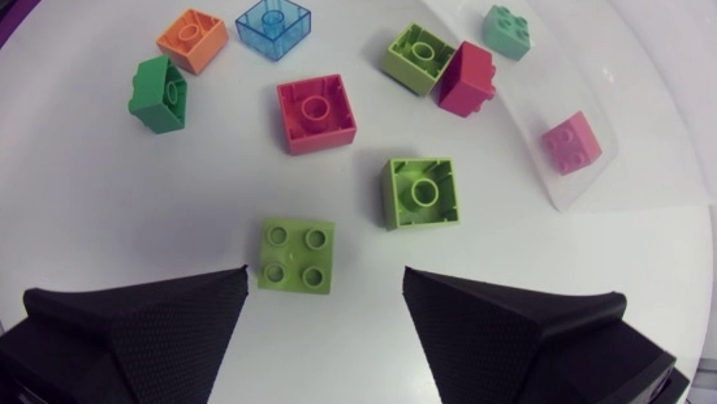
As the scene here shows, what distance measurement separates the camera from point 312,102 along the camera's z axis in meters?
0.134

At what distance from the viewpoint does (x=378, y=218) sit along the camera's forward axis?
149mm

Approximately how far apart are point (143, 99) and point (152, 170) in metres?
0.042

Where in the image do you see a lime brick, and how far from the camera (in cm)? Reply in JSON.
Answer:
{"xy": [298, 254], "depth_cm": 12.3}

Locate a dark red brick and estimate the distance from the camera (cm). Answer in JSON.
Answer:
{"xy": [465, 78], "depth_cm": 13.7}

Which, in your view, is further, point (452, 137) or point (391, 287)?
point (452, 137)

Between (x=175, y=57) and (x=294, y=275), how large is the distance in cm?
14.2

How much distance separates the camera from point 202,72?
0.149 meters

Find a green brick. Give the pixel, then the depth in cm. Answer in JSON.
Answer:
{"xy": [159, 93], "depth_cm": 11.3}

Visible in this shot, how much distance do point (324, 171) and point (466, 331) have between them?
0.344ft

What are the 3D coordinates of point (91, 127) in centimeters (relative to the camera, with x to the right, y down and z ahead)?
(-17.4, -5.0, 13.1)

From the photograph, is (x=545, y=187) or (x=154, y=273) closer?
(x=154, y=273)

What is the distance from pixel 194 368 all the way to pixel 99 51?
238 millimetres

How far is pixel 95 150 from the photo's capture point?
130 mm

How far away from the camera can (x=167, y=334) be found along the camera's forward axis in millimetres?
52

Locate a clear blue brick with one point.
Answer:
(272, 24)

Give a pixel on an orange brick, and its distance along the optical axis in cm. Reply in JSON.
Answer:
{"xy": [190, 38], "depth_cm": 12.9}

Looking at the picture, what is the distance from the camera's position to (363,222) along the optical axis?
0.485 feet

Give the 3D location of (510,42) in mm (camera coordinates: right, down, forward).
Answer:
(110, -110, 166)

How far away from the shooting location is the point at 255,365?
126 millimetres

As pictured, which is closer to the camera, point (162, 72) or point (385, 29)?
point (162, 72)

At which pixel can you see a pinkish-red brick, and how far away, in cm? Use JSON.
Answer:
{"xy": [316, 112], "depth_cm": 14.0}

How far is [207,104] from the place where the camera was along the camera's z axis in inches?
5.74
